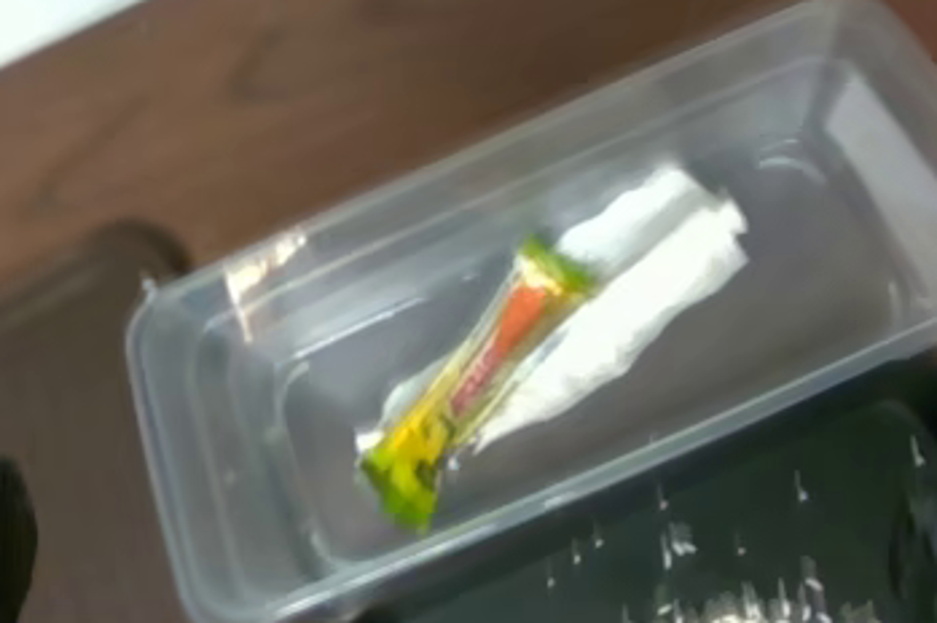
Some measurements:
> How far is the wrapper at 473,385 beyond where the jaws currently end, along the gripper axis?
240 millimetres
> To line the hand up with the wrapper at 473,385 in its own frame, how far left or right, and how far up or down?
right 8 millimetres; down 150 millimetres
